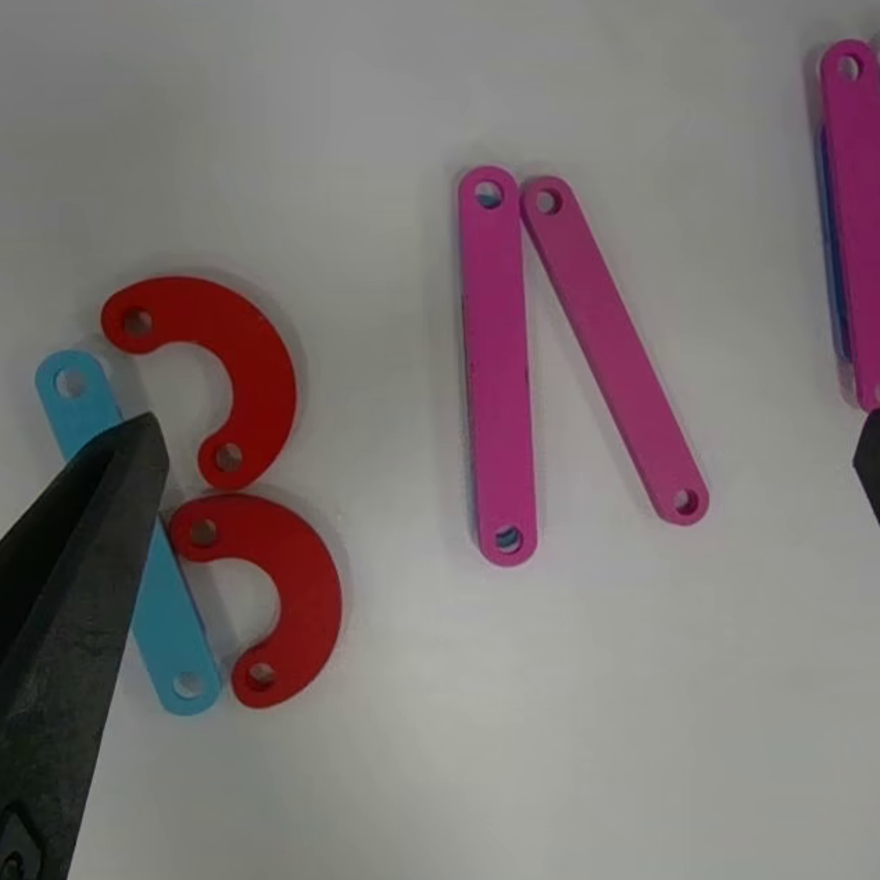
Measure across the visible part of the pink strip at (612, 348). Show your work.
Real span ≈ 12.9 cm
Opposite edges: (536, 180), (691, 522)
Span in pixels = √((691 - 536)² + (522 - 180)²) = 375 px
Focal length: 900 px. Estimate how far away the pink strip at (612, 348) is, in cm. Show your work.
Distance = focal length · real span / span in pixels = 900 · 12.9 / 375 = 31.0 cm
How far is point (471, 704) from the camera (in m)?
0.309
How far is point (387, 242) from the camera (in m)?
0.296
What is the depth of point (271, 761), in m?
0.299
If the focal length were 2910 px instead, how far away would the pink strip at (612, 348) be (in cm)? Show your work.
Distance = focal length · real span / span in pixels = 2910 · 12.9 / 375 = 100.1 cm
